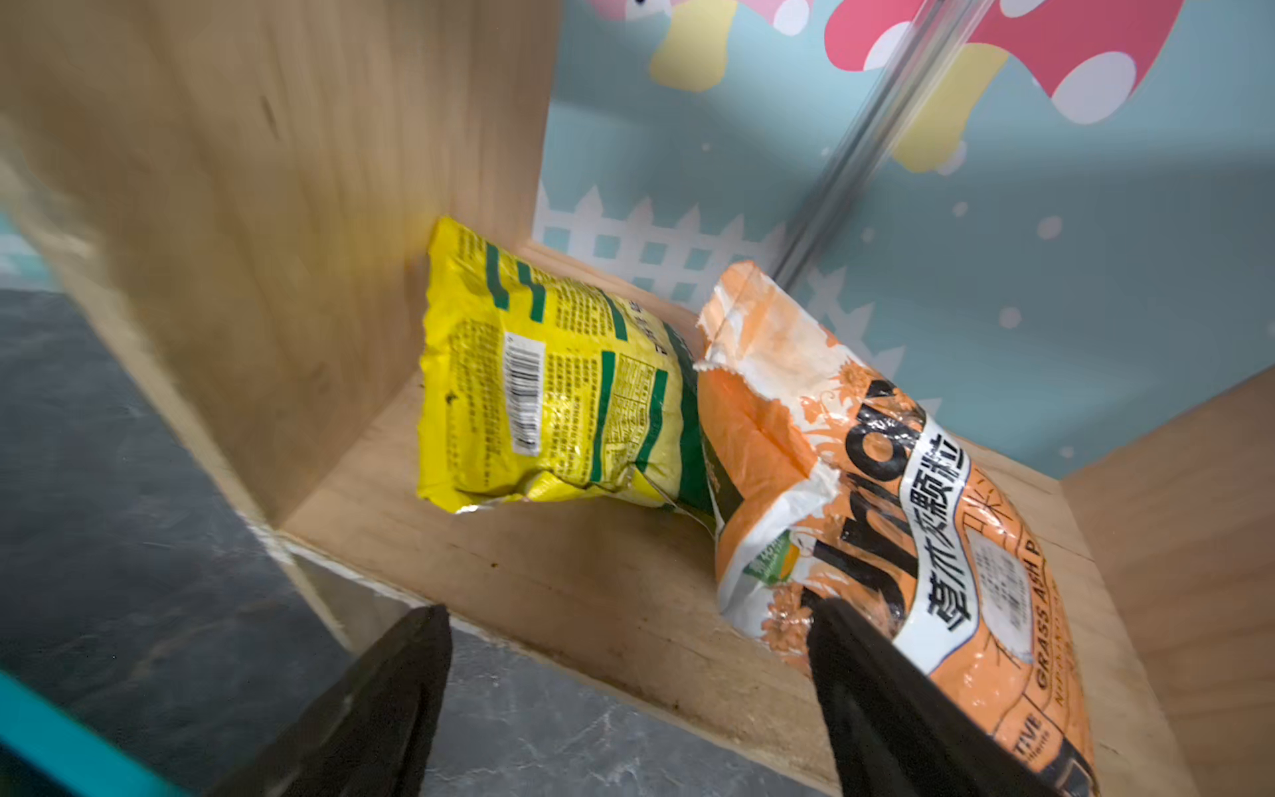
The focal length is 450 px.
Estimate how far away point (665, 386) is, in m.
0.18
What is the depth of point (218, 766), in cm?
25.8
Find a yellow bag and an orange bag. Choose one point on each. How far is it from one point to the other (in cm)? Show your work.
Yellow bag: pixel (560, 377), depth ≈ 15.3 cm
Orange bag: pixel (860, 510), depth ≈ 14.2 cm
Difference across the image ≈ 10.5 cm
Depth difference = 15.3 − 14.2 = 1.1 cm
Total distance = √(difference across the image² + depth difference²) = √(10.5² + 1.1²) = 10.6 cm
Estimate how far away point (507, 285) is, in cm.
15.8
